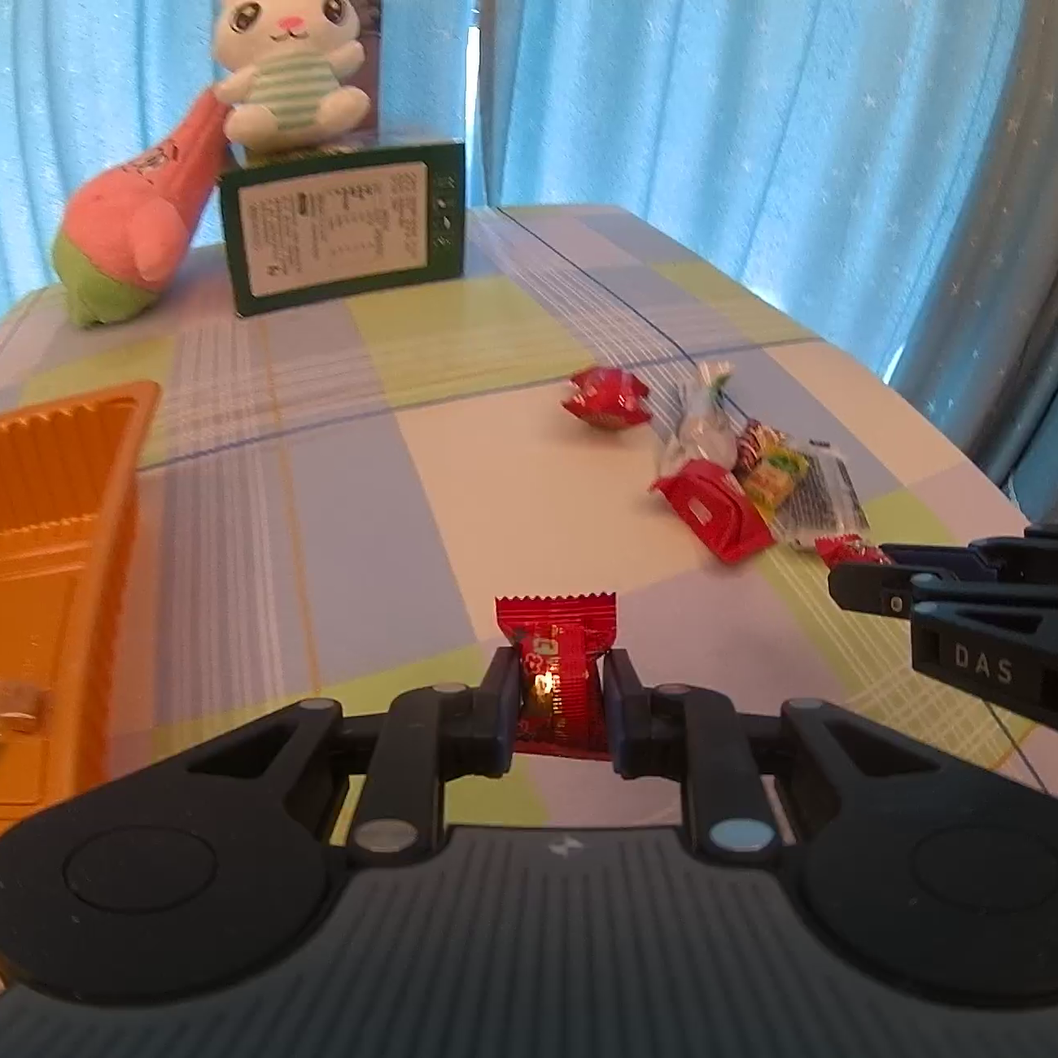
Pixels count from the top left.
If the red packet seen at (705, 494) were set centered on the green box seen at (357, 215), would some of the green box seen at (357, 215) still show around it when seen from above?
yes
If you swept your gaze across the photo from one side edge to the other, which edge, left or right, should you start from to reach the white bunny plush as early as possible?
left
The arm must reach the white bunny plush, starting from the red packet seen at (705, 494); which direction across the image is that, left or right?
left
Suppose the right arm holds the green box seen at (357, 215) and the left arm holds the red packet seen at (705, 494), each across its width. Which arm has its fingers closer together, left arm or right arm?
left arm
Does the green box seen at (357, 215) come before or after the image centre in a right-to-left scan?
after
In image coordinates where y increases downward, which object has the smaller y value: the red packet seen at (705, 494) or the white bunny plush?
the white bunny plush
